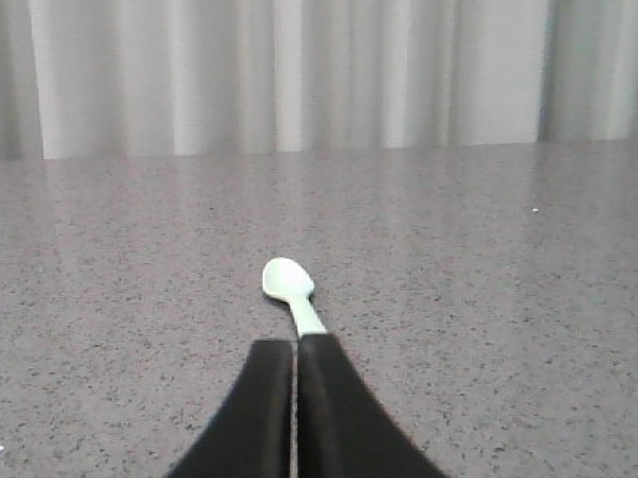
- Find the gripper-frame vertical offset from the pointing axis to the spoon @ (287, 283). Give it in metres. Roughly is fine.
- down: 0.14 m
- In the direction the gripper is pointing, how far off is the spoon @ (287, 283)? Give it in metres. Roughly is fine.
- 0.30 m
